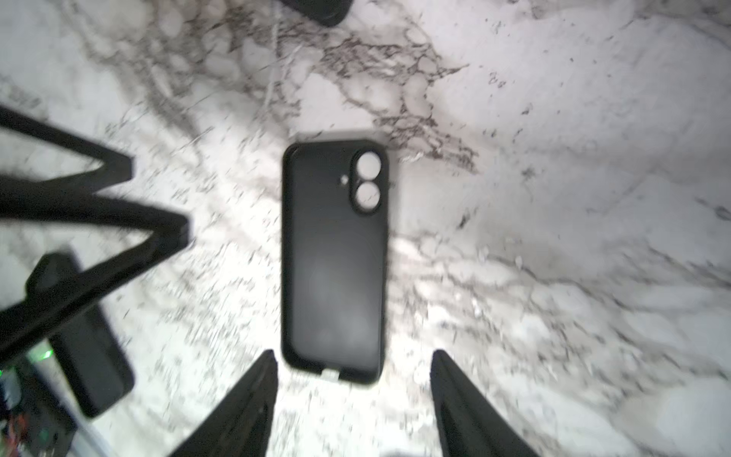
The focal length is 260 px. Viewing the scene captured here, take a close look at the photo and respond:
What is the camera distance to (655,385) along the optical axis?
0.434ft

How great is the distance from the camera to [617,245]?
5.26 inches

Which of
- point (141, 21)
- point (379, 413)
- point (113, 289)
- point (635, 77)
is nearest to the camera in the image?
point (113, 289)

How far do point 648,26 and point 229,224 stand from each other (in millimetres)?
270

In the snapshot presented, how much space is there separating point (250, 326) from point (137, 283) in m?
0.12

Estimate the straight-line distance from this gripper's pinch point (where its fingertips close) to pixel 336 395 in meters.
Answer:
0.11

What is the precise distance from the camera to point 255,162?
19.0cm

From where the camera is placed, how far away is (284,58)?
0.18 metres

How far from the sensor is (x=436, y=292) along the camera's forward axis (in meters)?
0.16

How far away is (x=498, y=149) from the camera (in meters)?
0.15

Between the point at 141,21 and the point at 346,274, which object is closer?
the point at 346,274

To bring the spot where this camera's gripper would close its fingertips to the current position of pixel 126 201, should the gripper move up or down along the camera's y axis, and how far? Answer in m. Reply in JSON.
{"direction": "up", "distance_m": 0.057}

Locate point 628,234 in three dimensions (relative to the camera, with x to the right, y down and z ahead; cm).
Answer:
(14.2, 0.7, 13.2)

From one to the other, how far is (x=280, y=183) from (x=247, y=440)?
0.469 ft

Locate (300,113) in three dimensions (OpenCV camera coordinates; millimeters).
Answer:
(-38, -70, 178)

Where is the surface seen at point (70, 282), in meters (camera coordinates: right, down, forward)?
(-0.098, 0.020, 0.088)

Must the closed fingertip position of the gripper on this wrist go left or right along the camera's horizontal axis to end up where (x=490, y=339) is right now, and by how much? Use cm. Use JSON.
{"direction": "right", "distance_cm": 8.2}

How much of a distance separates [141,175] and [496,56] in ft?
0.93

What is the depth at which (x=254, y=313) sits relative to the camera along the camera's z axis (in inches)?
7.79

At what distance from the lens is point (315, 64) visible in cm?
17.3

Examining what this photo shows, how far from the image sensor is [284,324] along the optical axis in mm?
190

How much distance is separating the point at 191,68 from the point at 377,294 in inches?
8.52

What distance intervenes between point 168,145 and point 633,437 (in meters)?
0.35

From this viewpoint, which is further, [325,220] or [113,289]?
[325,220]

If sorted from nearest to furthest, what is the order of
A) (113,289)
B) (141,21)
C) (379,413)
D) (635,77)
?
(113,289) → (635,77) → (379,413) → (141,21)

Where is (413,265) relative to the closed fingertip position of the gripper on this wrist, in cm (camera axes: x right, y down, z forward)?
(3.8, -2.3, 6.8)
